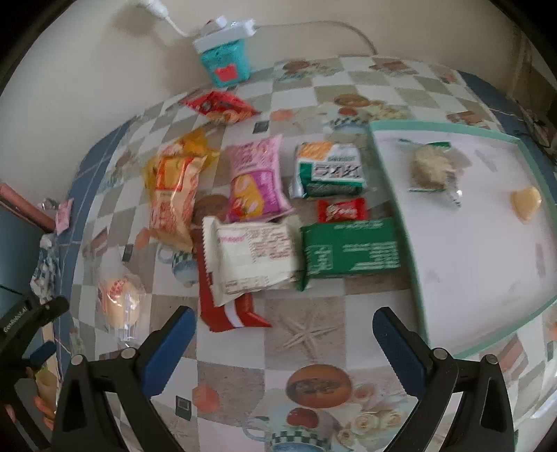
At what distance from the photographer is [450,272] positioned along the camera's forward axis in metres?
0.143

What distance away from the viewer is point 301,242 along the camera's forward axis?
6.65 inches

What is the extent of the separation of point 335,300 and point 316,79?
1.108ft

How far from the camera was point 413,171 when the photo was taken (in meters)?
0.176

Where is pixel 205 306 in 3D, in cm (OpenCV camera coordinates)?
(-6.0, 4.8, 15.4)

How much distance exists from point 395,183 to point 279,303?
0.509 ft

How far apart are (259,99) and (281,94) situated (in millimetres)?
36

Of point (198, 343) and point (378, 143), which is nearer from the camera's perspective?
point (198, 343)

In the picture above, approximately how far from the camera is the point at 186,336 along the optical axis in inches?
3.56

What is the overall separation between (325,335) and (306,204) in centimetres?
11.7

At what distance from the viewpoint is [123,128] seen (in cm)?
38.9

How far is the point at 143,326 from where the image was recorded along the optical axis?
0.616 feet

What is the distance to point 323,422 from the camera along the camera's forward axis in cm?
12.6

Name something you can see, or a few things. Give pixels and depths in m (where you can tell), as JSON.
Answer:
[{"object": "small red candy", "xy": [343, 209], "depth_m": 0.171}, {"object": "pink bag", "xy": [257, 181], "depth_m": 0.175}, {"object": "white packet", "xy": [253, 253], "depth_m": 0.149}, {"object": "green box", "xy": [352, 251], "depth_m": 0.147}, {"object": "red bag", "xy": [219, 105], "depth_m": 0.214}, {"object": "teal box", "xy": [226, 62]}]

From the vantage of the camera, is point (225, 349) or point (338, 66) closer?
point (225, 349)

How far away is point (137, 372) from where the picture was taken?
2.12 inches

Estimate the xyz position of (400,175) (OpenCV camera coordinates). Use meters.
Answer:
(0.117, -0.069, 0.182)

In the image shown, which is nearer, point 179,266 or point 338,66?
point 179,266
